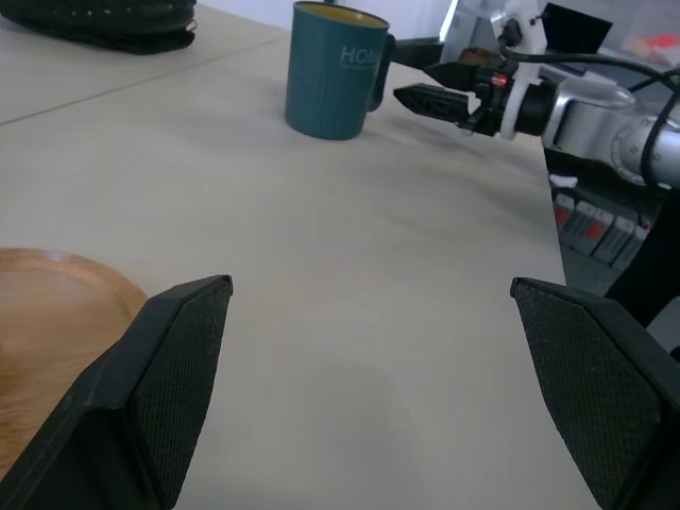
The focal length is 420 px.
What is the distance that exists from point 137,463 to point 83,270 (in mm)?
150

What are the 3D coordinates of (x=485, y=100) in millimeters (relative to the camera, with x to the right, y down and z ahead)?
(131, -142, 378)

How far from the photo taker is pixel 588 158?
1.152ft

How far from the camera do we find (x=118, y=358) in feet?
0.20

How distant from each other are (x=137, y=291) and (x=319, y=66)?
0.23m

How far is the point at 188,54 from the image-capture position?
47.9 centimetres

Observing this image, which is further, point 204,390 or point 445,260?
point 445,260

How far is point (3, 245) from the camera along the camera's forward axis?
0.643ft

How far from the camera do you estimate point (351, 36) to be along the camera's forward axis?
0.31 meters

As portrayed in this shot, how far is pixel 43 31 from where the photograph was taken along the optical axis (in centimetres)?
41.8

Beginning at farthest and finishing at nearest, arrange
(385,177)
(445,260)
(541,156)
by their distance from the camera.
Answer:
(541,156) > (385,177) > (445,260)

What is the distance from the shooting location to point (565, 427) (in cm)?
8.2

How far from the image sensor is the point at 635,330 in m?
0.07

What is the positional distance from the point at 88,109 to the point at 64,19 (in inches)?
6.06

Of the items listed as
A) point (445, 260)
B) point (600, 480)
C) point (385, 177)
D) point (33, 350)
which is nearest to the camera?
point (600, 480)

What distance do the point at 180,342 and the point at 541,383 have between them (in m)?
0.07

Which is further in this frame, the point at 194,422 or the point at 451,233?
the point at 451,233

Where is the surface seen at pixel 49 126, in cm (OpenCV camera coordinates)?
(-20.4, -9.1, 29.0)

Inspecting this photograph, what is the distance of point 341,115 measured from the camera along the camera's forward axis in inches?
13.96

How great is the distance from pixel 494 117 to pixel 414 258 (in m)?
0.20

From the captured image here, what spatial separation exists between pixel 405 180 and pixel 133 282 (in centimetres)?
21.9

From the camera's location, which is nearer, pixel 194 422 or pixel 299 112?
pixel 194 422

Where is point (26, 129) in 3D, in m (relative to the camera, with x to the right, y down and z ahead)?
(-0.215, -0.088, 0.284)
